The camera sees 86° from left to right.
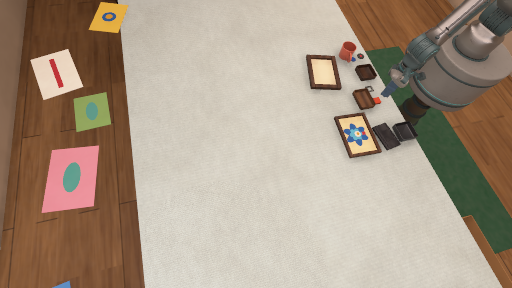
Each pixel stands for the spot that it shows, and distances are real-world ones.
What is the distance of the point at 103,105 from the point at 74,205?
45.6cm

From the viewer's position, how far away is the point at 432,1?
10.249ft

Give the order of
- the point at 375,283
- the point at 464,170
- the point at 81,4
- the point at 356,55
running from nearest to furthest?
the point at 375,283
the point at 356,55
the point at 464,170
the point at 81,4

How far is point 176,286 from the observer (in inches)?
37.97

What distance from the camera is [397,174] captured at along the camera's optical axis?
124.8cm

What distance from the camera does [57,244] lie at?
1.654 m

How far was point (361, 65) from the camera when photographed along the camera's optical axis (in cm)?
149.6

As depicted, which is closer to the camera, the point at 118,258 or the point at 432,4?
the point at 118,258

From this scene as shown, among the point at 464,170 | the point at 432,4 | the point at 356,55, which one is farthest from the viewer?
the point at 432,4

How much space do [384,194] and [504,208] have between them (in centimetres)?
155.8

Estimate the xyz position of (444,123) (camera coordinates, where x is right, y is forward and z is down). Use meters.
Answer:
(1.602, 2.345, -0.174)

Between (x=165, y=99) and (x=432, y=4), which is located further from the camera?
(x=432, y=4)

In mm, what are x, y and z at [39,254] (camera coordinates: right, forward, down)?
(-1271, 1621, 649)

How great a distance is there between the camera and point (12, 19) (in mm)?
2215

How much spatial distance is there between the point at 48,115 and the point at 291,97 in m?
1.816

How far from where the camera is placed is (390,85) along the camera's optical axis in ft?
3.615

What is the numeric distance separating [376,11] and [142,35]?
8.328ft

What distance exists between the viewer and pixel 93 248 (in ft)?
5.457

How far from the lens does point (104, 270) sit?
1617 mm

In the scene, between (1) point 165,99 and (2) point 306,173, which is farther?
(1) point 165,99

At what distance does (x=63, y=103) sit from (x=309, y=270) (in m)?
2.105

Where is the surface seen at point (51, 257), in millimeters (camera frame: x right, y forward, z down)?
(-1200, 1620, 666)

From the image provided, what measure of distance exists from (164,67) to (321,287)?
120.8 centimetres
